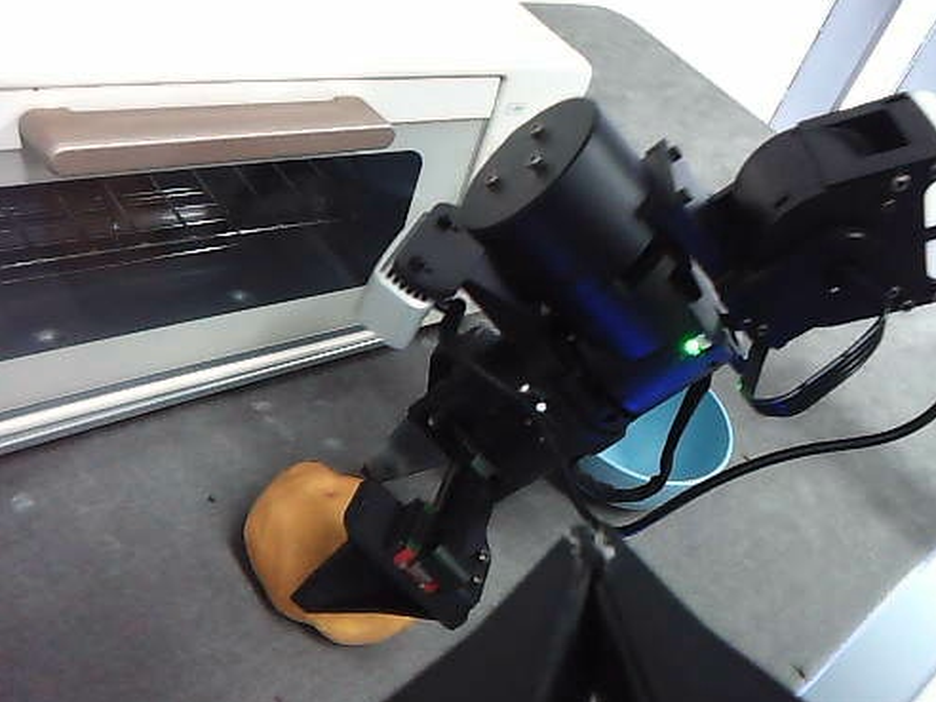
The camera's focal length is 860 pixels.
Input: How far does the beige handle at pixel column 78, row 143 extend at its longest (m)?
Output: 0.133
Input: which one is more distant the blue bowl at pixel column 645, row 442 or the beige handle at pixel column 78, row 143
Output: blue bowl
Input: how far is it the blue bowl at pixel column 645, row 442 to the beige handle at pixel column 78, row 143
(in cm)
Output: 36.3
